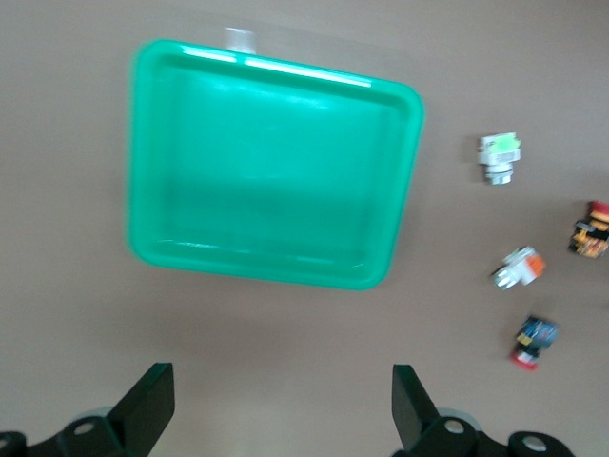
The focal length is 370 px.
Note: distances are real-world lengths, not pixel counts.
**Question:** need distance the spot at x=243, y=178 to the spot at x=212, y=367
Answer in a sentence.
**Answer:** I get 289 mm.

**Question:** Is the spot at x=236, y=390 more in the foreground than the spot at x=235, y=157?
**Answer:** no

**Question:** Tell me if the spot at x=228, y=259 is beyond 600 mm from the camera.
**Answer:** no

**Question:** What distance is the spot at x=243, y=178 from the camera at? Tell me briefly.
**Answer:** Looks like 473 mm.

